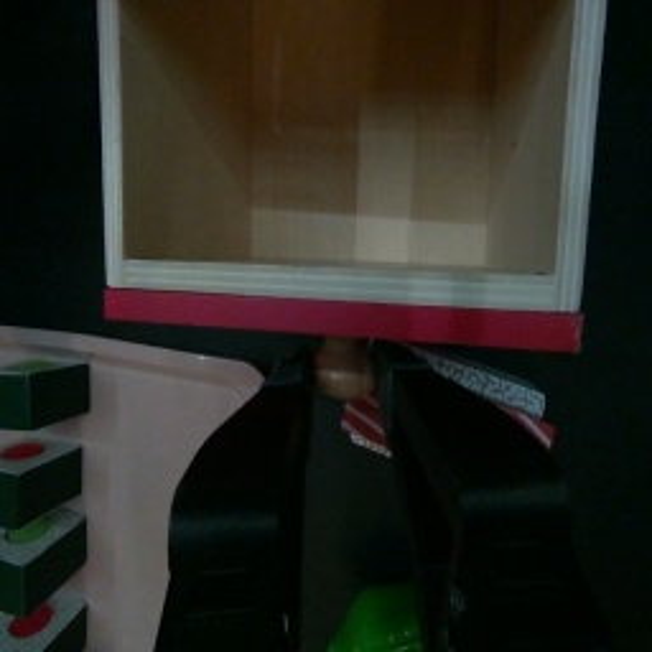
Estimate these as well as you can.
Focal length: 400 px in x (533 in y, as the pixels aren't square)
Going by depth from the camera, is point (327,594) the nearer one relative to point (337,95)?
No
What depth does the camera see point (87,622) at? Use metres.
0.227
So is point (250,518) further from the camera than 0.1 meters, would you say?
No
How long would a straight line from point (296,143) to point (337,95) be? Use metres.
0.023
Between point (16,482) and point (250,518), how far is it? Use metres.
0.177
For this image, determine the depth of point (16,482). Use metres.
0.185
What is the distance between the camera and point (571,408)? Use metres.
0.176
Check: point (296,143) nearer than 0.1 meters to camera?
No
